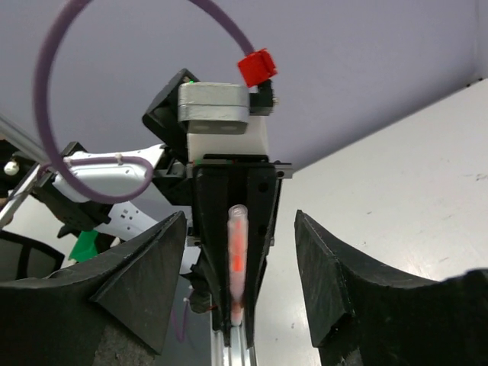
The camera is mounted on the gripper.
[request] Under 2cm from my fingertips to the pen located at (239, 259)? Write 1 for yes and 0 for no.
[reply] 0
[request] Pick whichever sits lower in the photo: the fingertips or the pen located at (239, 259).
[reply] the pen located at (239, 259)
